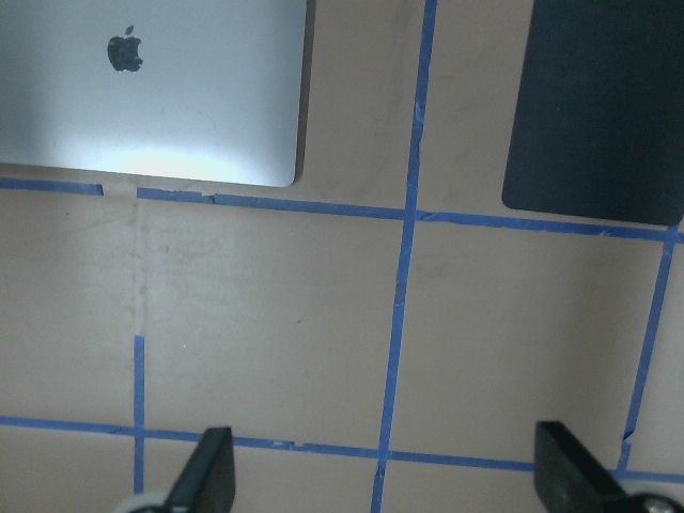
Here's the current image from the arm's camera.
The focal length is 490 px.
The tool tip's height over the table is 302 millimetres.
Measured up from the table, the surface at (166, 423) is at 0 millimetres.
